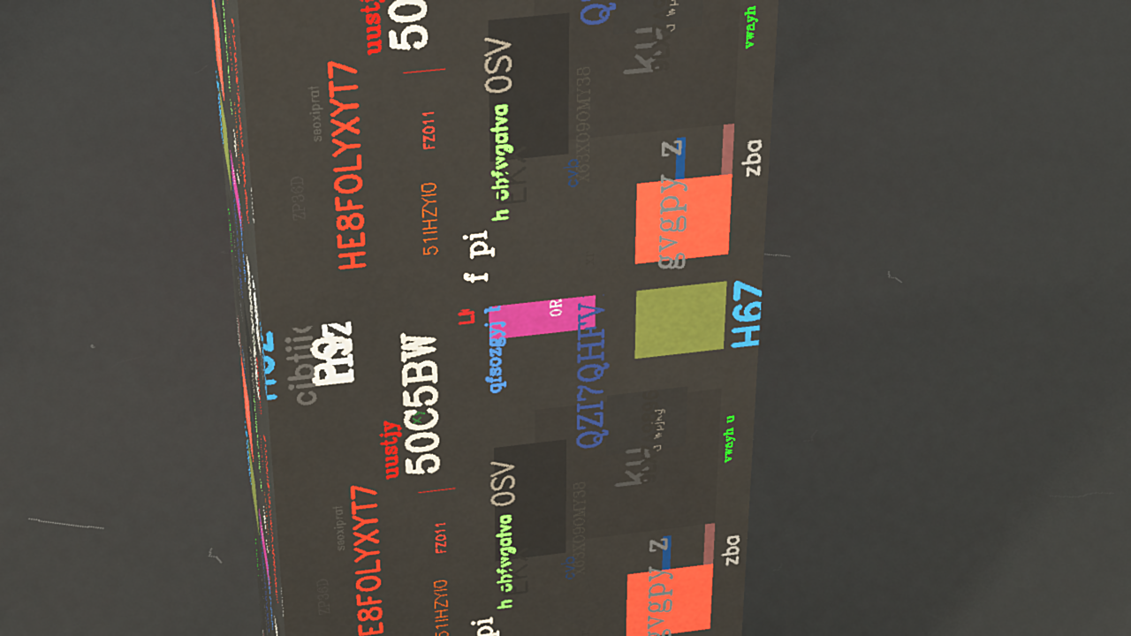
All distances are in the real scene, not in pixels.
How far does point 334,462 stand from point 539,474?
1.18 inches

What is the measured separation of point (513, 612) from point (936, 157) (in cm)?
26.7

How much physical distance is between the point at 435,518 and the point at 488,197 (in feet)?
0.179

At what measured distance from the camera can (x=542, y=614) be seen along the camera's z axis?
1.305 feet

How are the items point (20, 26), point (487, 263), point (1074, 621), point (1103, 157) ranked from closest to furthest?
point (487, 263) < point (1074, 621) < point (1103, 157) < point (20, 26)

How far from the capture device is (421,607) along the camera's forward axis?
39.2 cm

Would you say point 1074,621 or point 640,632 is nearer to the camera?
point 640,632

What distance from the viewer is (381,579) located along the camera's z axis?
1.272ft

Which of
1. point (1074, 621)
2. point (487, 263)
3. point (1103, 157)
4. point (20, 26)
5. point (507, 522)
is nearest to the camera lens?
point (487, 263)

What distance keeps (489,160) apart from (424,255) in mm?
17

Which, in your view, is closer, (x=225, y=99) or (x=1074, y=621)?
(x=225, y=99)

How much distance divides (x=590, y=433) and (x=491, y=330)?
0.080 ft

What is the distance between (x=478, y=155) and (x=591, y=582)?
7.8cm

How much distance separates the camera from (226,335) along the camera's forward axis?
0.571 metres

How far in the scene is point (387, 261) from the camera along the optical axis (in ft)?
1.167

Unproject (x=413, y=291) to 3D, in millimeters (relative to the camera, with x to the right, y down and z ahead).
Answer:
(-21, -4, 359)

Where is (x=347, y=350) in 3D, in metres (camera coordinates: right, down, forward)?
(-0.030, 0.004, 0.363)

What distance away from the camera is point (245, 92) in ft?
1.105

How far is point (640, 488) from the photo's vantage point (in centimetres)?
38.7

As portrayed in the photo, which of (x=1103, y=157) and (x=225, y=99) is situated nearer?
(x=225, y=99)

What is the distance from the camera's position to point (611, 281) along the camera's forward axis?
0.365 metres

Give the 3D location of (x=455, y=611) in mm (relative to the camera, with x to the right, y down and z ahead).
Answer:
(-16, 44, 394)

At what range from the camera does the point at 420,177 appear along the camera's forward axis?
0.349m
